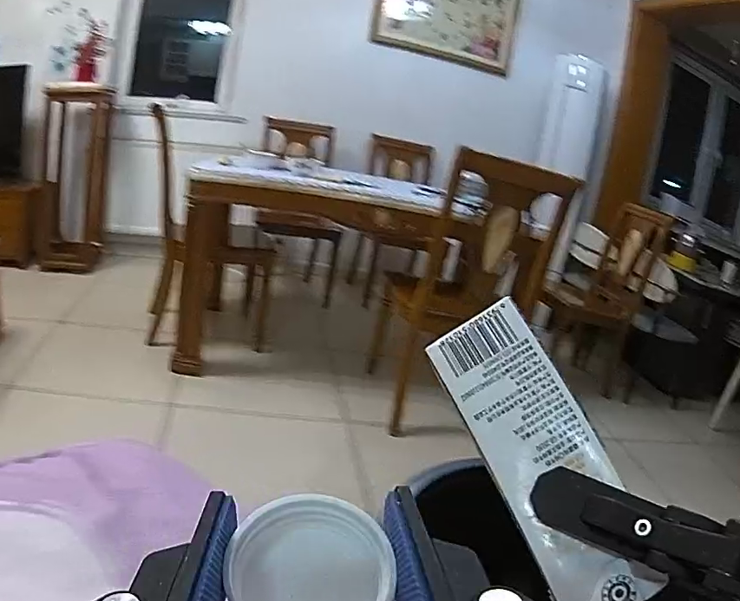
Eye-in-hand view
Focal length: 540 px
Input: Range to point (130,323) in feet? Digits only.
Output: 7.9
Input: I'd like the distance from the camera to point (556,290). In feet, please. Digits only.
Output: 9.6
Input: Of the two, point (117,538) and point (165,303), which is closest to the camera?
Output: point (117,538)
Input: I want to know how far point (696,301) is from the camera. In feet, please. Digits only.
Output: 10.0
